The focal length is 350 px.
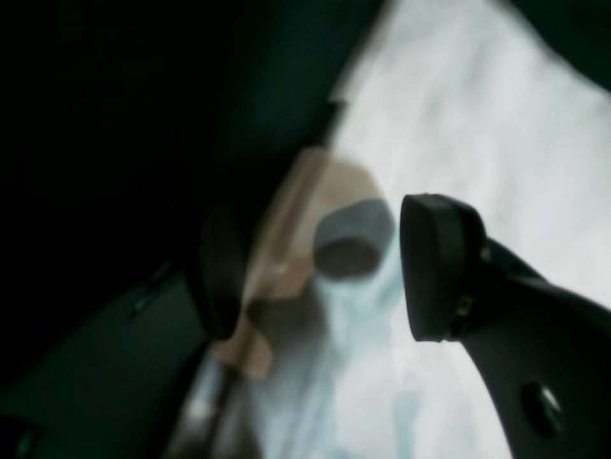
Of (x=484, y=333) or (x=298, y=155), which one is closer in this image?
(x=484, y=333)

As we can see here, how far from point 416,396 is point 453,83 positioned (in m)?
0.116

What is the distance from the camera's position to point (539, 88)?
0.421 feet

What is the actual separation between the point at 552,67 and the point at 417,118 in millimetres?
60

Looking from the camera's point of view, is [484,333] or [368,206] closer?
[484,333]

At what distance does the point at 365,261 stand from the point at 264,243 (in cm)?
3.7

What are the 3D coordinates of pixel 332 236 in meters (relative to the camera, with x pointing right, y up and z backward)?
(0.010, -0.003, -0.123)

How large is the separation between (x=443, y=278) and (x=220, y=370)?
0.081m

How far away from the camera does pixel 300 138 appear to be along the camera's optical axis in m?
0.121

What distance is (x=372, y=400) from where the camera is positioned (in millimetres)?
116

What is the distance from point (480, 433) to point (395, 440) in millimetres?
31

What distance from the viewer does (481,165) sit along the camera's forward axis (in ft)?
0.415

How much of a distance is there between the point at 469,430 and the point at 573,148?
0.115 metres

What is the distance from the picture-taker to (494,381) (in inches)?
2.97

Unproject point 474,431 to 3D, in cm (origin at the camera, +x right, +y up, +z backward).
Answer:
(6.0, -7.2, -11.7)

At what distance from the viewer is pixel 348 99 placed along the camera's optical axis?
0.430 feet

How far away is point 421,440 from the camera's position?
0.377 ft

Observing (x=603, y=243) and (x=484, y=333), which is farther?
(x=603, y=243)

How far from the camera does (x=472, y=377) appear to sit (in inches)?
4.70

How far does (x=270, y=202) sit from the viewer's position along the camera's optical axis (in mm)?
122

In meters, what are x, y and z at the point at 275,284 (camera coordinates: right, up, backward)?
(-0.010, -0.019, -0.122)
